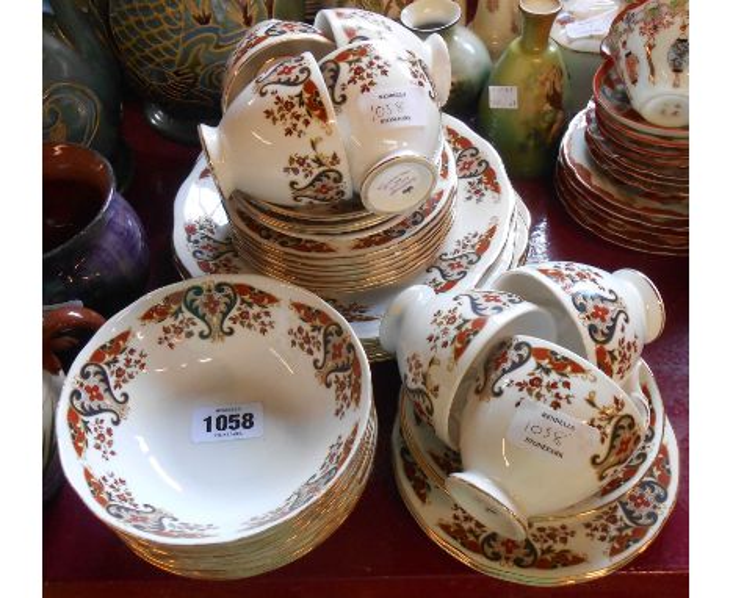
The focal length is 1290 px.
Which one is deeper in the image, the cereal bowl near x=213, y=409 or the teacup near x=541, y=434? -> the cereal bowl
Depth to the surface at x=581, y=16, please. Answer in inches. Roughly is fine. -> around 31 inches
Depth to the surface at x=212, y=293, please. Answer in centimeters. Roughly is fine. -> around 64 centimeters
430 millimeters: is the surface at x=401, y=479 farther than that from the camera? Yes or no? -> yes
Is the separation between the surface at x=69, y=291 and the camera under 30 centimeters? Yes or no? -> no
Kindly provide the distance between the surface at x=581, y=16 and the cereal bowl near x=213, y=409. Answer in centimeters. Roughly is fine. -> around 34 centimeters
